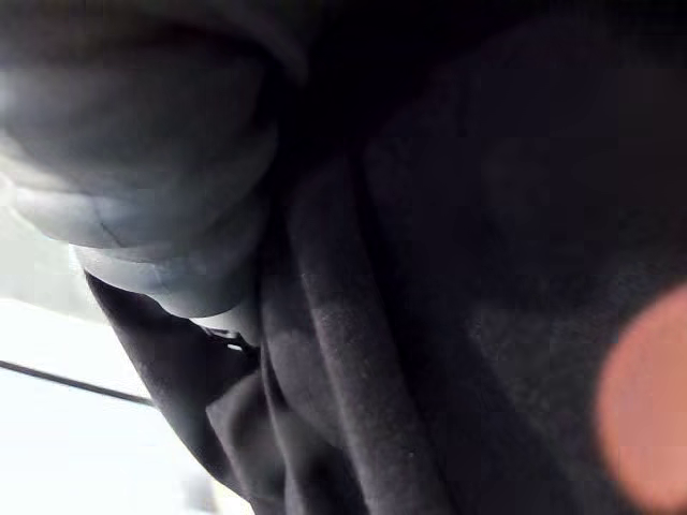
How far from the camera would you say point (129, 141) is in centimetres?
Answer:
roughly 6.0 centimetres
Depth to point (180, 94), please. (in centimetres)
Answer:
roughly 6.0 centimetres
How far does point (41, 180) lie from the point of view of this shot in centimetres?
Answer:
roughly 6.4 centimetres
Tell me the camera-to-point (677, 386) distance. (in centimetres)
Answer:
roughly 7.9 centimetres
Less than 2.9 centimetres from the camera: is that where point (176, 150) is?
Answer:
no
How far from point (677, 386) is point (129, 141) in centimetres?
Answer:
roughly 13.5 centimetres
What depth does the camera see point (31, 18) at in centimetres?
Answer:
roughly 6.1 centimetres
